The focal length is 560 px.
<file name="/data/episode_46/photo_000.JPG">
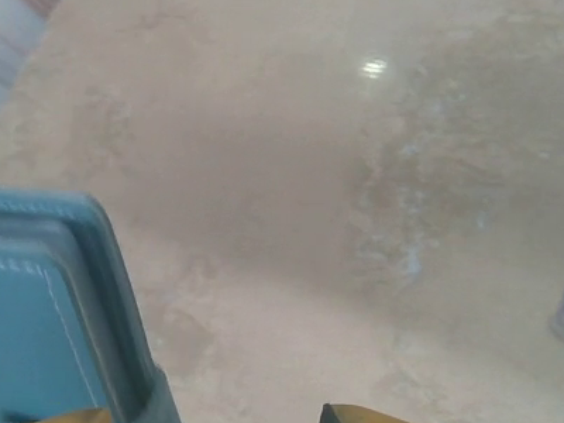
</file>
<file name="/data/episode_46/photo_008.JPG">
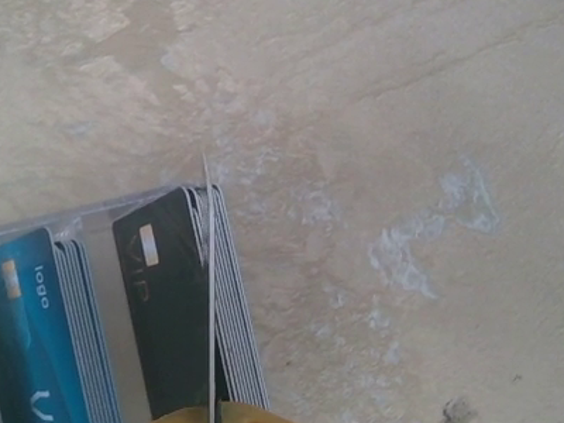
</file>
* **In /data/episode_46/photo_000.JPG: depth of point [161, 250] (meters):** 0.42
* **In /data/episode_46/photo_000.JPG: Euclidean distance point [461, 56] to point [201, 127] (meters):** 0.20
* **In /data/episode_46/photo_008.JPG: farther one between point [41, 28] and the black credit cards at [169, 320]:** point [41, 28]
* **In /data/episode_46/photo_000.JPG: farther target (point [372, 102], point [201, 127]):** point [201, 127]
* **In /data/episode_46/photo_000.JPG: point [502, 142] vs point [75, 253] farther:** point [502, 142]
